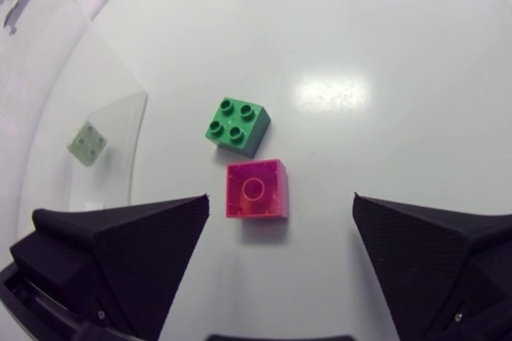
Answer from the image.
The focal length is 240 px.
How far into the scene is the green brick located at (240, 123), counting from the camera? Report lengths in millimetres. It's 149 millimetres away.
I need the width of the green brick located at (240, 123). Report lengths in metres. About 0.036 metres, judging by the image.
